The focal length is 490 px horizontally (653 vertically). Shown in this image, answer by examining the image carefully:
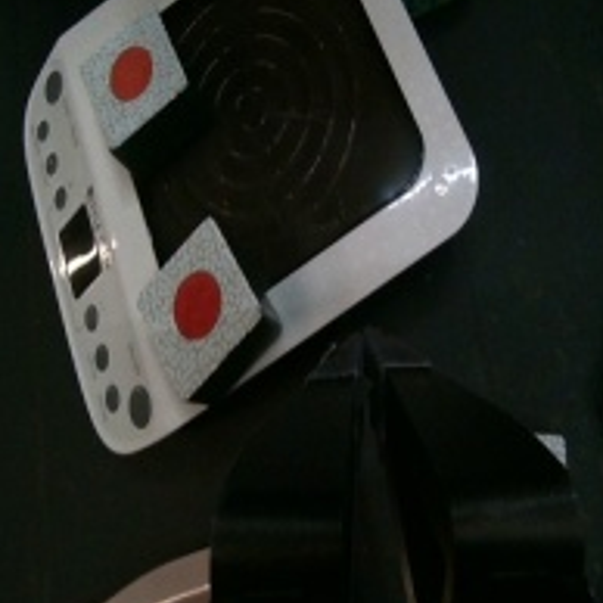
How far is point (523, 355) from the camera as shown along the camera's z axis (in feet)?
0.690

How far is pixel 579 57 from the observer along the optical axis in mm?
225

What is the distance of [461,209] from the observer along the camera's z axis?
0.626ft

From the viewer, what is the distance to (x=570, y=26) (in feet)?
0.750

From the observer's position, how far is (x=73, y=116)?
26.3 centimetres

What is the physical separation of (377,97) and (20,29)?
0.244m

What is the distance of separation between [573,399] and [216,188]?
175mm

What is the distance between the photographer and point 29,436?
266mm

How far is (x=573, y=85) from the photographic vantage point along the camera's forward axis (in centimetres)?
22.4

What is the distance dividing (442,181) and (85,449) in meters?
0.200

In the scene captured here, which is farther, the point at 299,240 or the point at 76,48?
the point at 76,48

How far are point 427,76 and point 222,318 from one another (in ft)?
0.371

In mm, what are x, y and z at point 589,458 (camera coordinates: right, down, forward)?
(122, 50, 197)

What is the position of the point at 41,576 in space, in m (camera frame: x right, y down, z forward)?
(-0.127, 0.101, 0.250)

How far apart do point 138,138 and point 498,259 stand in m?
0.168

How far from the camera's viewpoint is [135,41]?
0.226 m

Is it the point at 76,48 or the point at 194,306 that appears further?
the point at 76,48

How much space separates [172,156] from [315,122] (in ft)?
0.233

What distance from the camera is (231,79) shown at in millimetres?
237

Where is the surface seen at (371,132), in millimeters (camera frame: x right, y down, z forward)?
(31, -55, 210)

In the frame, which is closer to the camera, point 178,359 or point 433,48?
point 178,359
